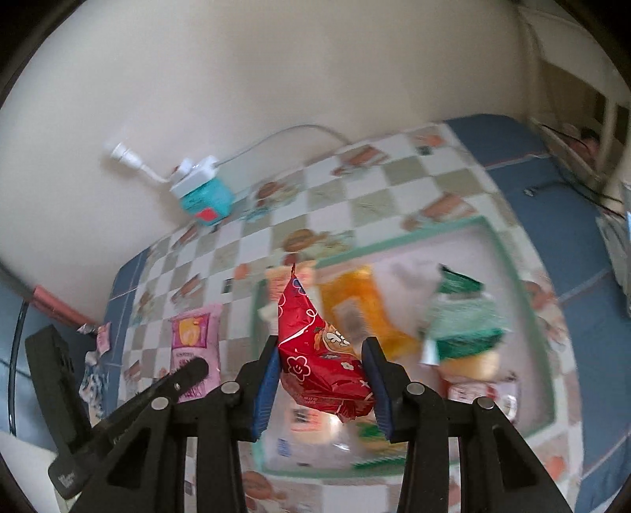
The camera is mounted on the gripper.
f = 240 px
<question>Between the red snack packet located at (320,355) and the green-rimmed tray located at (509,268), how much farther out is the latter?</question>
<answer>about 3.5 inches</answer>
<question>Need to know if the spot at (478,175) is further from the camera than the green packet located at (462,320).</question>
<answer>yep</answer>
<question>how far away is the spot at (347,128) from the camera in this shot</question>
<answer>about 15.7 inches</answer>
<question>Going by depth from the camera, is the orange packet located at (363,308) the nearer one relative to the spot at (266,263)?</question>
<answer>yep</answer>
